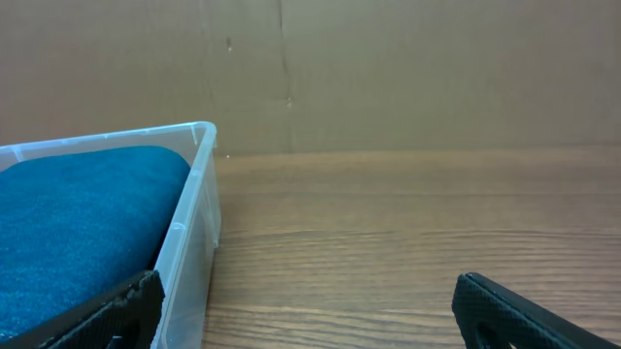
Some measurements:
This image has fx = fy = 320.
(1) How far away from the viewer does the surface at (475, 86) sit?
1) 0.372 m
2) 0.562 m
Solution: 2) 0.562 m
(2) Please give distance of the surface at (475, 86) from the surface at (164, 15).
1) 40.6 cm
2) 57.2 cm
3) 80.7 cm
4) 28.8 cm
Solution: 2) 57.2 cm
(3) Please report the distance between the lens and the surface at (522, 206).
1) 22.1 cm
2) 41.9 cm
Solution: 2) 41.9 cm
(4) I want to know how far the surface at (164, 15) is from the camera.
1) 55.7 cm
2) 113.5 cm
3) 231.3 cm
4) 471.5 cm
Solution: 1) 55.7 cm
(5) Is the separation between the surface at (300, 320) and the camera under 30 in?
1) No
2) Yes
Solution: 2) Yes
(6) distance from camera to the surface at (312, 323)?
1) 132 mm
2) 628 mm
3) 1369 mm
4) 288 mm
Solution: 4) 288 mm
